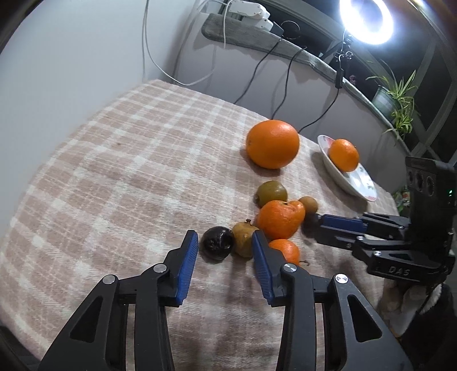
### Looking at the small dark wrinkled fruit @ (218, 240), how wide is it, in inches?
Around 0.9 in

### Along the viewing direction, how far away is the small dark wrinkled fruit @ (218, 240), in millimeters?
Around 117 mm

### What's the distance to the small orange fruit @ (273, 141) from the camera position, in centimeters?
Around 19.1 cm

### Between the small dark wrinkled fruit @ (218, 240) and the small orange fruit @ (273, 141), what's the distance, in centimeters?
Around 13.1 cm

